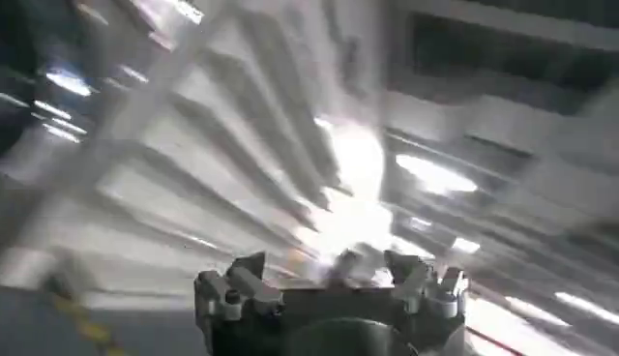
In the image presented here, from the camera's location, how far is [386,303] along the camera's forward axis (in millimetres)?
144

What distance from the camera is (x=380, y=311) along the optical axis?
0.139 meters

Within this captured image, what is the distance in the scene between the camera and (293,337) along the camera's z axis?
12.4cm

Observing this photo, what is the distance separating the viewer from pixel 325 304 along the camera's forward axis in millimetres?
143

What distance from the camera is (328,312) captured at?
137mm

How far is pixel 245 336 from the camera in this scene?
0.123m
